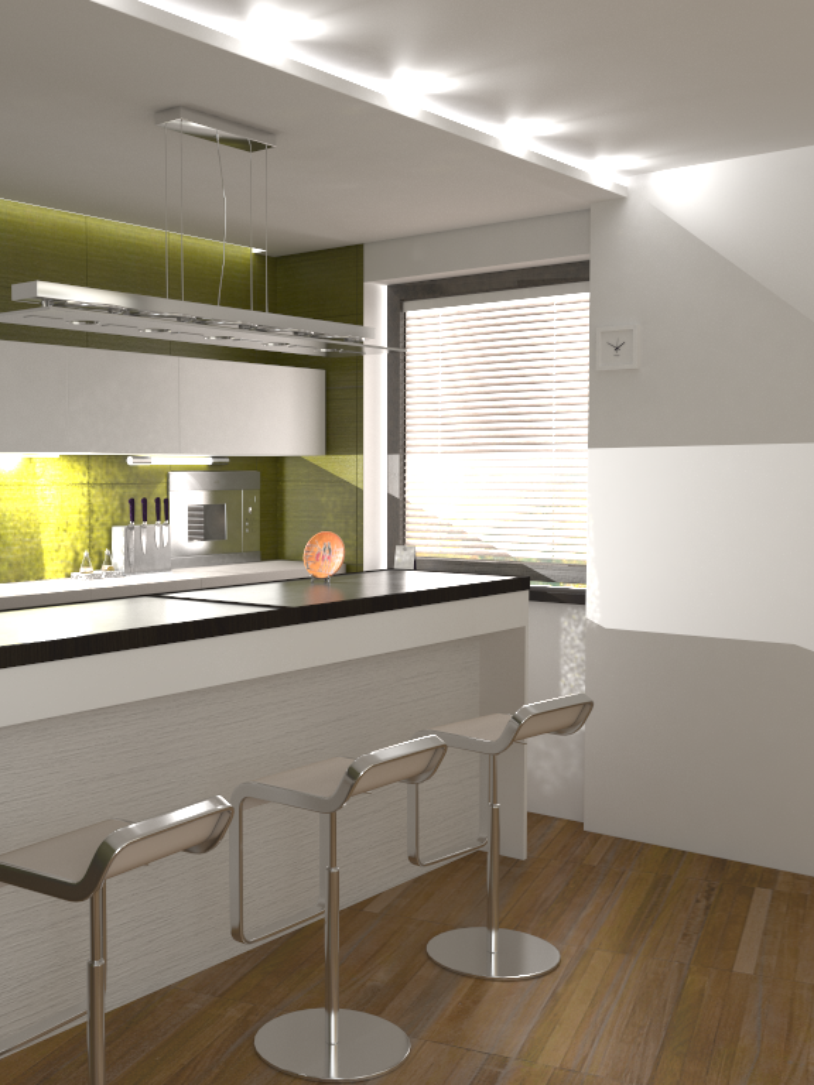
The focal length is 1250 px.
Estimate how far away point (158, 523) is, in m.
5.73
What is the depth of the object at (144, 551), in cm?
572.8
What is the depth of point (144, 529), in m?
5.67
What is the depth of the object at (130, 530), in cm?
561.8
